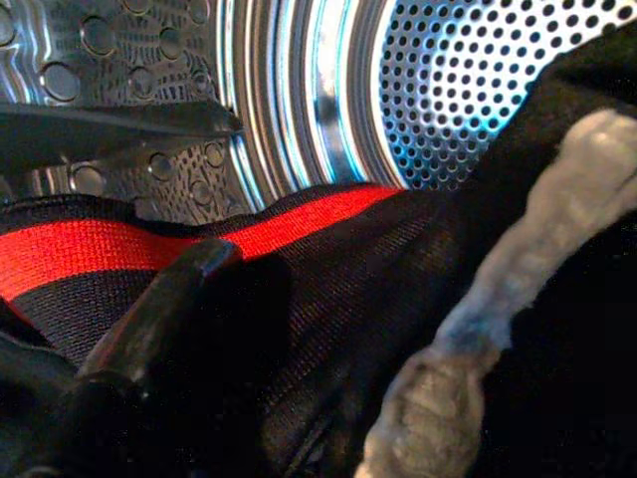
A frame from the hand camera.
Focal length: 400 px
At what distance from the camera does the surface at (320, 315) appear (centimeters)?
9.4cm
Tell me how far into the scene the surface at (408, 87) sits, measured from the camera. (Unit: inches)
16.2in
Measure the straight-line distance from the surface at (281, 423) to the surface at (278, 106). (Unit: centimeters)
40.2cm
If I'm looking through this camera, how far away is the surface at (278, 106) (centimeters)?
43.9cm
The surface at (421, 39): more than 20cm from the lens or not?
Yes
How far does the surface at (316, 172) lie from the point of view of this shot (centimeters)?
45.5cm
